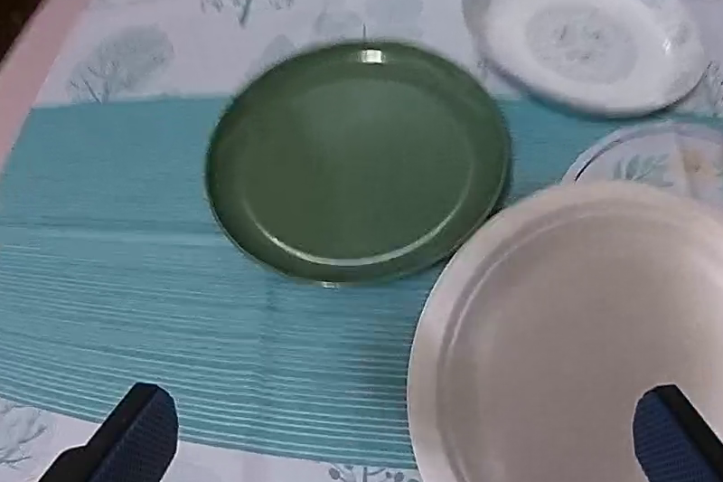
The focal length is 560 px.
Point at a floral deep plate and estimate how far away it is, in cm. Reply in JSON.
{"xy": [585, 33], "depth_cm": 37.9}
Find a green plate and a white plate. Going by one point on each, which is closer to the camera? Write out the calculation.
Green plate: at (359, 165), depth ≈ 32.6 cm
White plate: at (612, 391), depth ≈ 25.9 cm
Comparison: 25.9 < 32.6
Answer: white plate
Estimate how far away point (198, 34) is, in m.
0.402
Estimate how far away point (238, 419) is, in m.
0.261
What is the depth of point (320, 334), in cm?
28.2
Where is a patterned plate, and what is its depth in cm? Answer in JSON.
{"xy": [666, 155], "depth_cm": 32.7}
